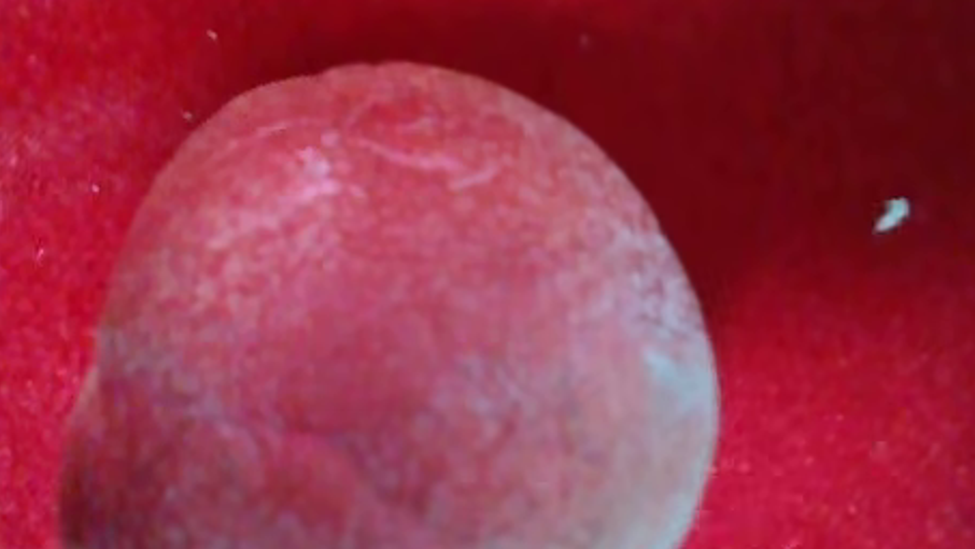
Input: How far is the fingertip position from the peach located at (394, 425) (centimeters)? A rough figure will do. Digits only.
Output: 2
